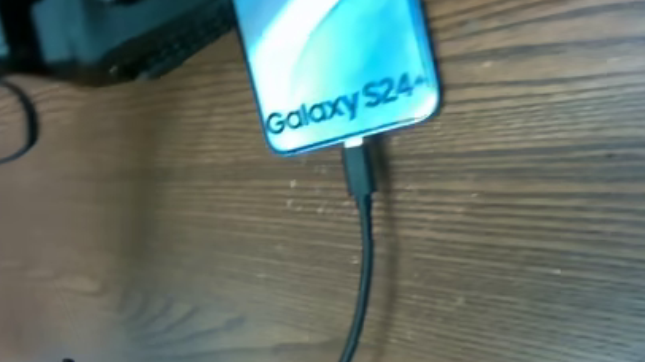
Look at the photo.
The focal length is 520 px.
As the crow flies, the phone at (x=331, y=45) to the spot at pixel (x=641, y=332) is 153 millimeters.
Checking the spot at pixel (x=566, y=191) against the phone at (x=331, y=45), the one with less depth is the spot at pixel (x=566, y=191).
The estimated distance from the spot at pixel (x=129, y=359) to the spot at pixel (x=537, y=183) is 371 millimeters.
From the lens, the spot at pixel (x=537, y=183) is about 174 millimeters away.
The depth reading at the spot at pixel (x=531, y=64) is 168 millimeters.
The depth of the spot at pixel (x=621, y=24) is 149 millimeters.
